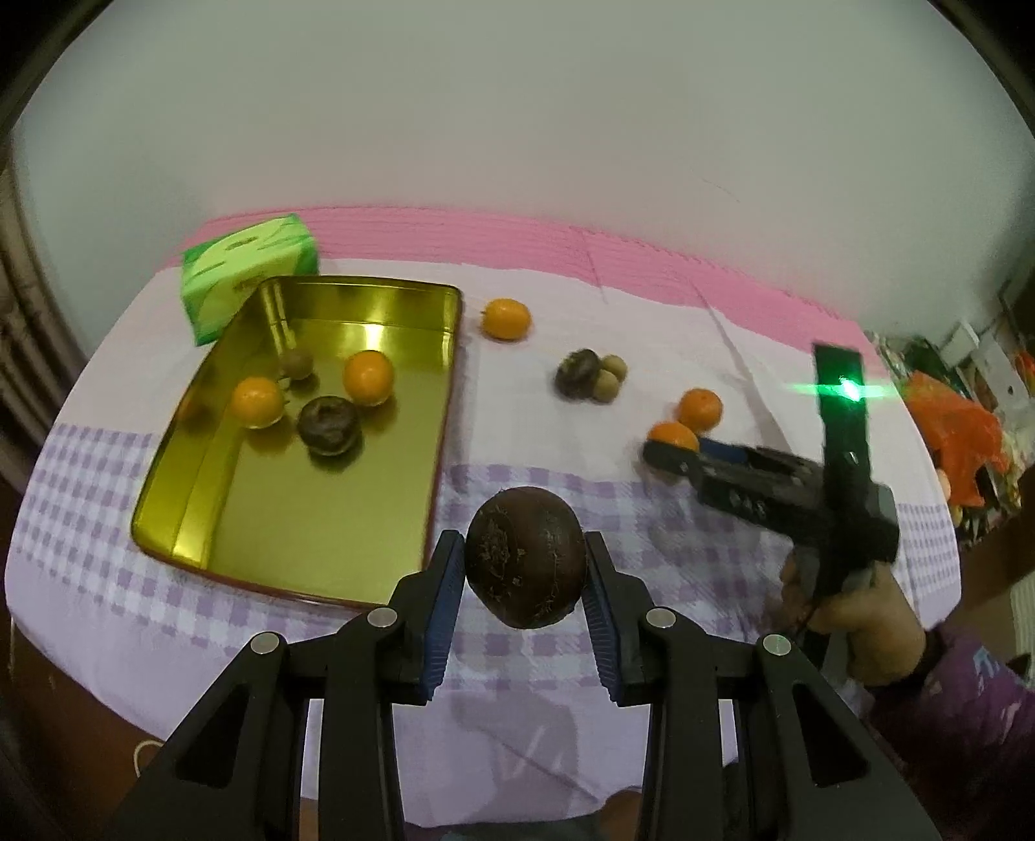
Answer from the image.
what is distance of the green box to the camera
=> 259 millimetres.
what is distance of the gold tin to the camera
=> 212 millimetres.
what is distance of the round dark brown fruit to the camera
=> 102 millimetres.
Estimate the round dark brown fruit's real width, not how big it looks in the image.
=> 35 millimetres.
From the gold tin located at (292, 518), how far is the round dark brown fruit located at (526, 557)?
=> 179 millimetres.
